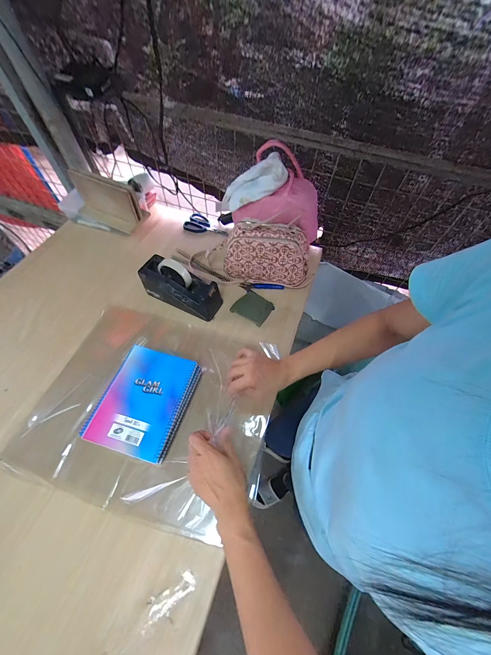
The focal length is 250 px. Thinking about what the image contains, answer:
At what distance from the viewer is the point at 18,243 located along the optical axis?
170.7 cm

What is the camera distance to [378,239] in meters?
0.819

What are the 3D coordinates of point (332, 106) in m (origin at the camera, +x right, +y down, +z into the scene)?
(0.211, -0.536, 0.613)

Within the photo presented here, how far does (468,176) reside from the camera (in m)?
0.624

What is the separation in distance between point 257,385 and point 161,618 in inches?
15.18

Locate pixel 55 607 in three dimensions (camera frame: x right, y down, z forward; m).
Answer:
(-0.302, 0.447, 0.402)

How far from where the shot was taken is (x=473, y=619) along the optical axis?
134mm

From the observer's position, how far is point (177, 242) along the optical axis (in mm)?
830

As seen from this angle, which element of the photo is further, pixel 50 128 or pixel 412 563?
pixel 50 128

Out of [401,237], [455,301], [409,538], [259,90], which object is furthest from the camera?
[401,237]

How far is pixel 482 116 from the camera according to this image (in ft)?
1.822

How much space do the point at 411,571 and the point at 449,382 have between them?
127mm

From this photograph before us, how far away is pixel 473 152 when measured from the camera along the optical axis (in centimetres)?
60.4

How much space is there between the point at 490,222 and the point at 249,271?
2.218ft

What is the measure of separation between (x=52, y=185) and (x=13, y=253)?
1.100ft

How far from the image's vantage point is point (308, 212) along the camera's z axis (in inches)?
28.01

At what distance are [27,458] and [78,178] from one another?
72.8 centimetres

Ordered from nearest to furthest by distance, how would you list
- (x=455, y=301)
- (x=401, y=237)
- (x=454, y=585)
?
(x=454, y=585), (x=455, y=301), (x=401, y=237)

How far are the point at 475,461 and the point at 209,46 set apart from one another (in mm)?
824

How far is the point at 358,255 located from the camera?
0.887 meters

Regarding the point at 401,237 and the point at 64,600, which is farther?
the point at 401,237

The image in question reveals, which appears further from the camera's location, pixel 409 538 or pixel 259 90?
pixel 259 90

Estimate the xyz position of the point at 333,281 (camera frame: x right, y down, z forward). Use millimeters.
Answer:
(329, -172, 948)
